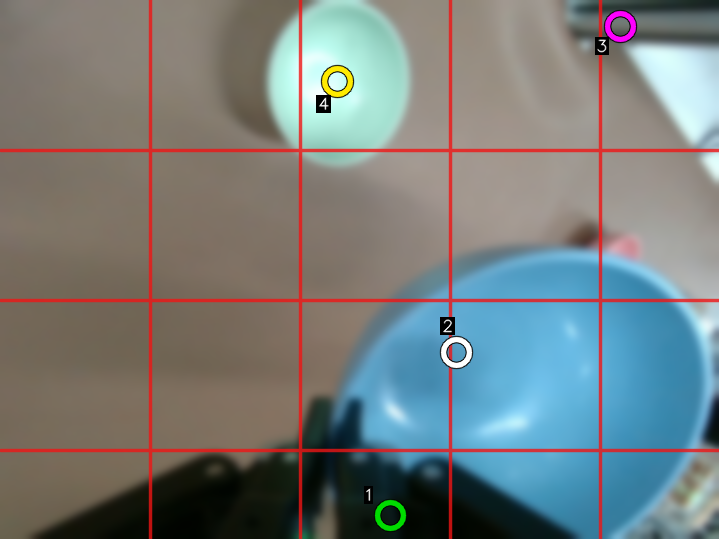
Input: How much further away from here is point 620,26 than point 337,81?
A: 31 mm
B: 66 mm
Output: B
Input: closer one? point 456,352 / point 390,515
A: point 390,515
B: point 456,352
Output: A
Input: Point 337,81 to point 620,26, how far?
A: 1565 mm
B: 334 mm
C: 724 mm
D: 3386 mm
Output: B
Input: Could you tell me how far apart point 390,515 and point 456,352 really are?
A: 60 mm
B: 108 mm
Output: B
